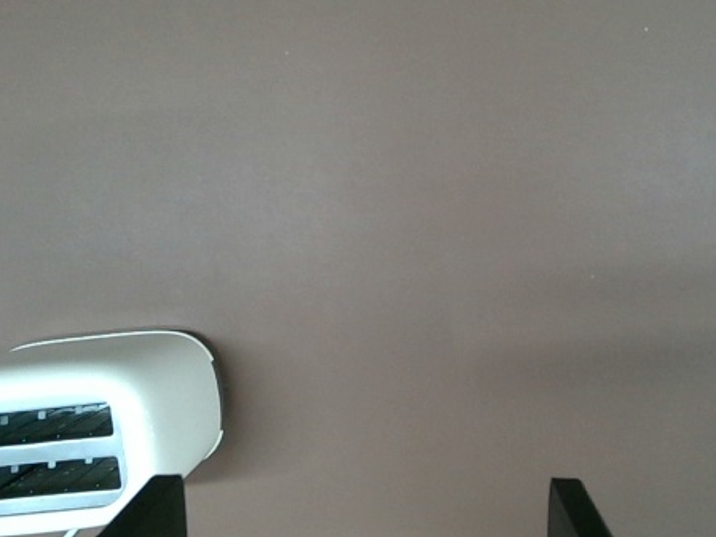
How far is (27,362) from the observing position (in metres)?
0.536

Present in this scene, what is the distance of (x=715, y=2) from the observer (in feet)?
1.853

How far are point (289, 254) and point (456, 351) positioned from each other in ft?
0.627

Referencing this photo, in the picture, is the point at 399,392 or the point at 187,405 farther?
the point at 399,392

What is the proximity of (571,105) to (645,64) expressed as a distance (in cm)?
8.0

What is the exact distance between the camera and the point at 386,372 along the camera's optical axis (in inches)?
24.20

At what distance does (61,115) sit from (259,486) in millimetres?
419

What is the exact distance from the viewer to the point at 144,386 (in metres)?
0.484

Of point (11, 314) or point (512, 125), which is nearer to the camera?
point (512, 125)

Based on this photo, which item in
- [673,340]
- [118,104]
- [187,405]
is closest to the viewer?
[187,405]

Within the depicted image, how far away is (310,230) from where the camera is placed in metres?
0.614

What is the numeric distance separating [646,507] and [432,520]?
0.217m

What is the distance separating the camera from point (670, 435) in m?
0.590

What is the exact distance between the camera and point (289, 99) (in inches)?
23.97

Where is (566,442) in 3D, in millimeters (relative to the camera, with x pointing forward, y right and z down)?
(601, 210, 174)

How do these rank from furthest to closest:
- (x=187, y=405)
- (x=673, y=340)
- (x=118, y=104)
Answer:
(x=118, y=104) > (x=673, y=340) > (x=187, y=405)

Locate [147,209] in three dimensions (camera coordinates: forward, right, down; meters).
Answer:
(0.628, -0.207, -0.058)

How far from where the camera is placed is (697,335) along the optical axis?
0.583 meters

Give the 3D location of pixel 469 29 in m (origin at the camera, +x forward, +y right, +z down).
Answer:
(0.589, 0.108, -0.229)

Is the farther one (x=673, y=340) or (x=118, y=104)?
(x=118, y=104)

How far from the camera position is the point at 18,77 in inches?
24.93

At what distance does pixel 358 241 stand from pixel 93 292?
0.271 metres

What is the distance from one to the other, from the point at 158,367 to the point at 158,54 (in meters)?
0.306
